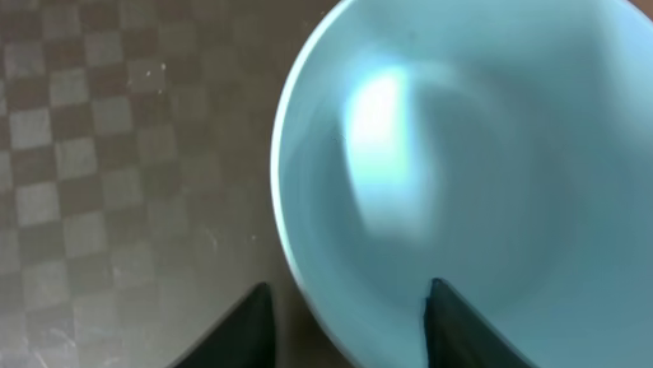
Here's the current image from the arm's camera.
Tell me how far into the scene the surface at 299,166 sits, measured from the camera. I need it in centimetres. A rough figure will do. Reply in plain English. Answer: The camera is 11 centimetres from the surface at 299,166.
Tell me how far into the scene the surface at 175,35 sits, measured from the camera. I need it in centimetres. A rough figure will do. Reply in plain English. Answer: The camera is 15 centimetres from the surface at 175,35.
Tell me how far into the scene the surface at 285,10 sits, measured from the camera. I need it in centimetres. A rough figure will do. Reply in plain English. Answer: The camera is 16 centimetres from the surface at 285,10.
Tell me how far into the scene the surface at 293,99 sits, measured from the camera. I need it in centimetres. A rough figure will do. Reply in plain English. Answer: The camera is 10 centimetres from the surface at 293,99.
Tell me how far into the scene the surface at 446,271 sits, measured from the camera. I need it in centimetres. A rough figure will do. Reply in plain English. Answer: The camera is 13 centimetres from the surface at 446,271.
